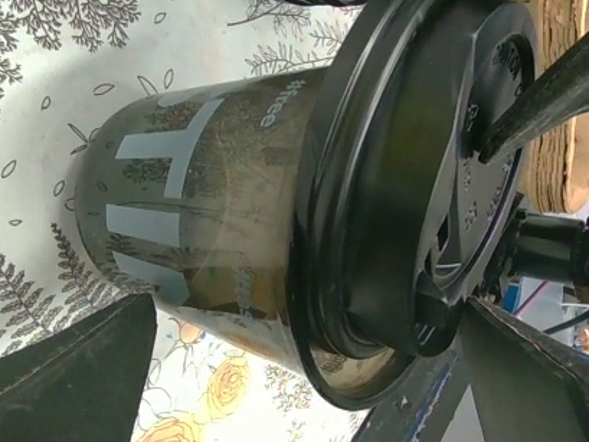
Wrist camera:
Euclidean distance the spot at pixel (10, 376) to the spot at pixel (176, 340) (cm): 12.4
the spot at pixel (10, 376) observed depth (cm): 9.0
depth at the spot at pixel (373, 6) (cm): 10.7
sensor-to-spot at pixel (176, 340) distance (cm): 21.3
